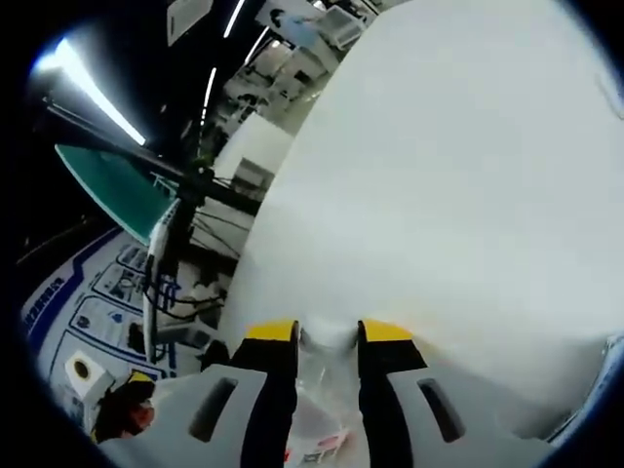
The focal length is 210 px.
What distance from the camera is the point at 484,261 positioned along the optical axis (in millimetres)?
84

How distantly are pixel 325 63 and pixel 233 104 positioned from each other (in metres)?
2.47

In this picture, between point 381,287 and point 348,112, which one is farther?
point 348,112

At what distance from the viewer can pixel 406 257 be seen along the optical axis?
0.12 metres

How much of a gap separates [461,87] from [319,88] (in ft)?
11.56

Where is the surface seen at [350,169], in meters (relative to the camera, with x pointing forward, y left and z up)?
(0.200, -0.027, 0.058)

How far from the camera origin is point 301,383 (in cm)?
13.9

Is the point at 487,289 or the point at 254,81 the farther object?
the point at 254,81

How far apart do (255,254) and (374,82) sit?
1.004ft

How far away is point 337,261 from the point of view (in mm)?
167

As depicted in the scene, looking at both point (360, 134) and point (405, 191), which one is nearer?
point (405, 191)

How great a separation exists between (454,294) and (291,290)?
0.504ft

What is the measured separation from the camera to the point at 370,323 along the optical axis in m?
0.10

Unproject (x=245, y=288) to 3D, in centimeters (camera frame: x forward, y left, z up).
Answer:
(28.6, 11.8, -9.2)

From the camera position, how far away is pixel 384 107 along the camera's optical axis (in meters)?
0.19

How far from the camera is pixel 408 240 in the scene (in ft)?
0.41

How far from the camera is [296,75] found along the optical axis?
11.001 ft

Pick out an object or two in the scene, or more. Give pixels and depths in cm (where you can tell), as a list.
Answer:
- bottle (327, 390): 11.8 cm
- bare tabletop (468, 195): 10.2 cm
- stand (180, 214)
